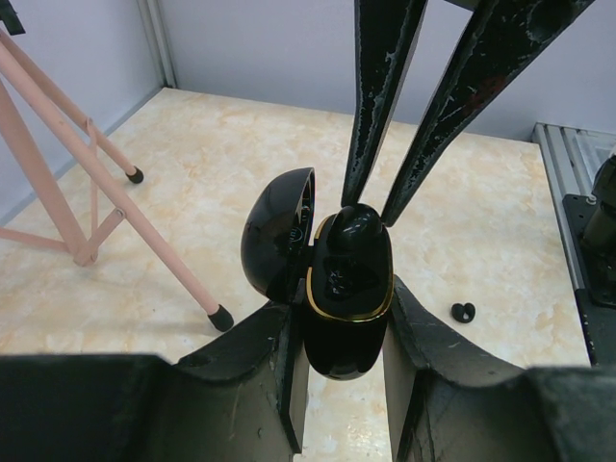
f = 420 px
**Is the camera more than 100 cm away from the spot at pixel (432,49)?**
no

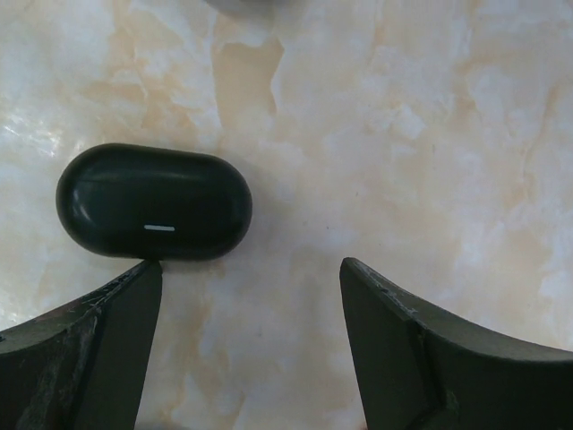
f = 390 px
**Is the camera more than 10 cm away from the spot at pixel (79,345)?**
no

